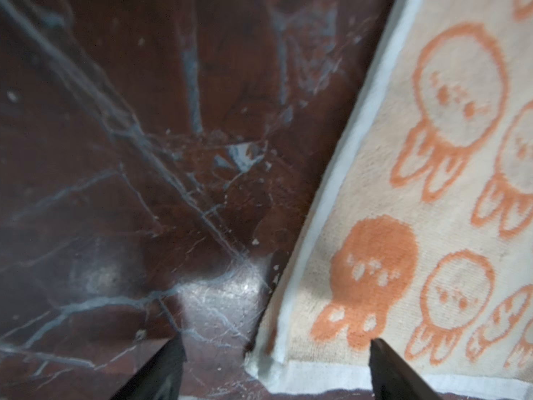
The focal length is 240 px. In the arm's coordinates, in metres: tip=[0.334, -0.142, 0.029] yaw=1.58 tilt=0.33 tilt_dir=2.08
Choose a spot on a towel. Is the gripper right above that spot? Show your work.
Towel: pixel (458, 254)
Going straight down, the gripper lands at: (261, 318)
Error right in the picture ≈ 0.107 m
Error up in the picture ≈ 0.019 m
Picture right, in the arm's axes = (cos(yaw), sin(yaw)) = (cos(1.58), sin(1.58)) = (-0.009, 1.000)
Picture up, in the arm's axes = (-sin(yaw), cos(yaw)) = (-1.000, -0.009)
Move = error right * picture right + error up * picture up = 0.107 * (-0.009, 1.000) + 0.019 * (-1.000, -0.009) = (-0.020, 0.107) m
New position = tip + move = (0.334, -0.142) + (-0.020, 0.107) = (0.314, -0.035) m
Distance to move = sqrt((-0.020)^2 + 0.107^2) = 0.109 m
Lined up (within 0.02 m)? 0.109 >= 0.02, so no
